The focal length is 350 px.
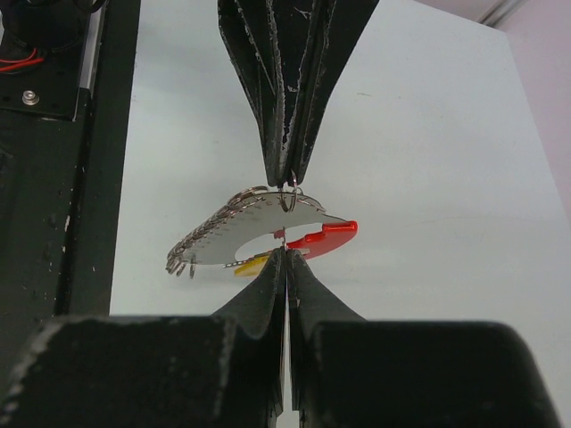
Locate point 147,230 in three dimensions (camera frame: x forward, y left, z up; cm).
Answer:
(34.7, 14.1, -1.4)

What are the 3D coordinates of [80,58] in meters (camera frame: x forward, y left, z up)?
(0.373, 0.226, 0.171)

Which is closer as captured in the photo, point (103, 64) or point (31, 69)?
point (31, 69)

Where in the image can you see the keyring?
[293, 194]

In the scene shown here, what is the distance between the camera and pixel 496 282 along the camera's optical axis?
493 millimetres

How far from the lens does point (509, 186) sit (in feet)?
1.873

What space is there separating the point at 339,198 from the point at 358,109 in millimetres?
150

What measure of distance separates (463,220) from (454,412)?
0.538 meters

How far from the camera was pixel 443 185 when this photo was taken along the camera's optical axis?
51.8 cm

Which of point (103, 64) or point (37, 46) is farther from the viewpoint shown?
point (103, 64)

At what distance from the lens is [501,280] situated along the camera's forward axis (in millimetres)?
498

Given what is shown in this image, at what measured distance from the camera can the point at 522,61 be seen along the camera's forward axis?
2.250 feet

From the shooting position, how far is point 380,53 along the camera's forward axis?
562mm

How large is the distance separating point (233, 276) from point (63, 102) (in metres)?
0.249

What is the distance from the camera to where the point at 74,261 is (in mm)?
318

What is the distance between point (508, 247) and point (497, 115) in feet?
0.827

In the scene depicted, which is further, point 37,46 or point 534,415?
point 37,46

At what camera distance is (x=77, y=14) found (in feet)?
1.199
